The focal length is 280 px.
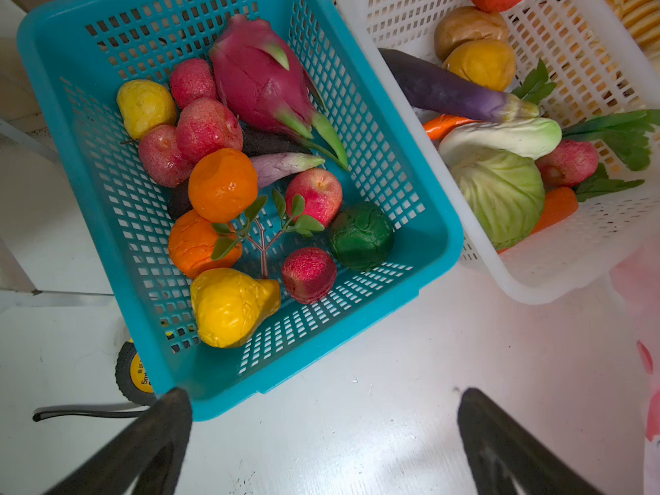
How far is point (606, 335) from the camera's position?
0.340 metres

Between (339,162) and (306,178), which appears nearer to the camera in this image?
(306,178)

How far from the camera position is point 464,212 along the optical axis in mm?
236

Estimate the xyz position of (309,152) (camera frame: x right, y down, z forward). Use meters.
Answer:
(-0.023, -0.098, 0.304)

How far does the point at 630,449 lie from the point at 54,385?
62.3 cm

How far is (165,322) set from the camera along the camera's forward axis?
0.708 feet

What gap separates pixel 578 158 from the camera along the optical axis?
0.312 m

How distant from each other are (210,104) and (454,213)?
23.7 cm

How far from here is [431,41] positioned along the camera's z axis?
14.55 inches

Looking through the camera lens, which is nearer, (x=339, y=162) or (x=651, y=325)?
(x=339, y=162)

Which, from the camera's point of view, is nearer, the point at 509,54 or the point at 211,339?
the point at 211,339

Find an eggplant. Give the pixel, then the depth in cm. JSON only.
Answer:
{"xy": [444, 93], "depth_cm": 31.5}

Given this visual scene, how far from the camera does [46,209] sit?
29.9 centimetres

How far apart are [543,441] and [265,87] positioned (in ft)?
1.514

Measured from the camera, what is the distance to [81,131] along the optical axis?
227 millimetres

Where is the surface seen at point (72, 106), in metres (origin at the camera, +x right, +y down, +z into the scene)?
(-0.220, -0.112, 0.231)

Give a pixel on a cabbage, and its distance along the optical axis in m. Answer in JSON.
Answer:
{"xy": [500, 193], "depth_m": 0.258}

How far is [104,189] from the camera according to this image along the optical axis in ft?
0.720

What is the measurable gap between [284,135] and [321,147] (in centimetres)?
4.4
